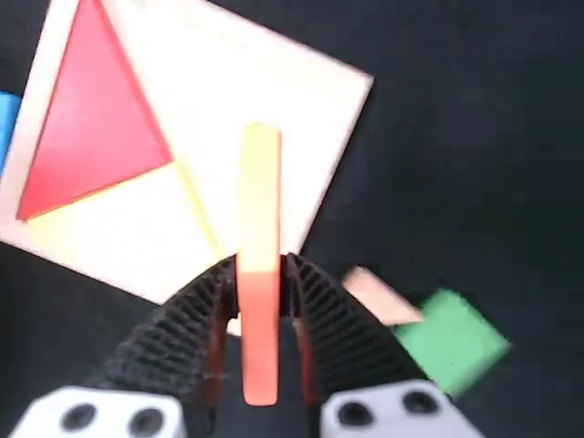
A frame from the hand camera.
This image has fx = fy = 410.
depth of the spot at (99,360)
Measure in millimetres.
Approx. 191 mm
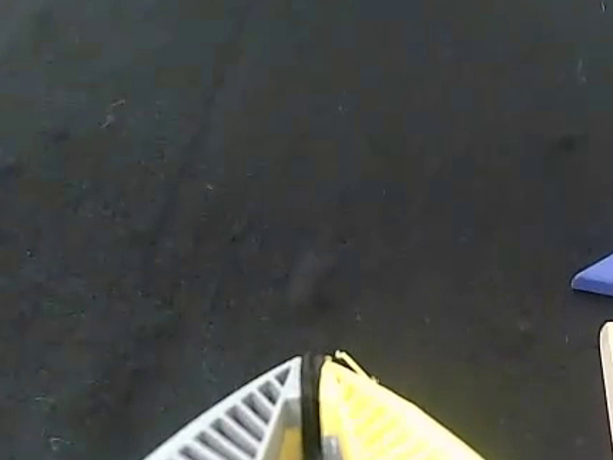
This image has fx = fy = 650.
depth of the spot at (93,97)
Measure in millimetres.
Approx. 291 mm
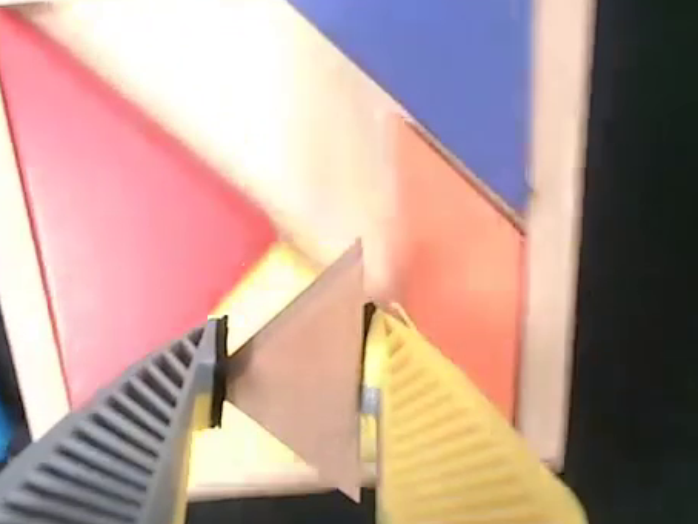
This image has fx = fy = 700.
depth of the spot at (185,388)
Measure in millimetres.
Approx. 105 mm
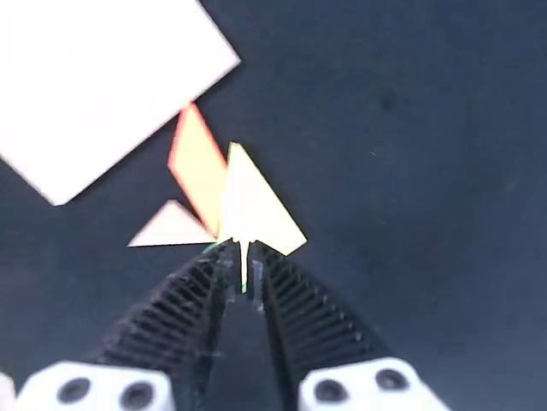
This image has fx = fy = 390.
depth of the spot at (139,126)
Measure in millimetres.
Approx. 202 mm
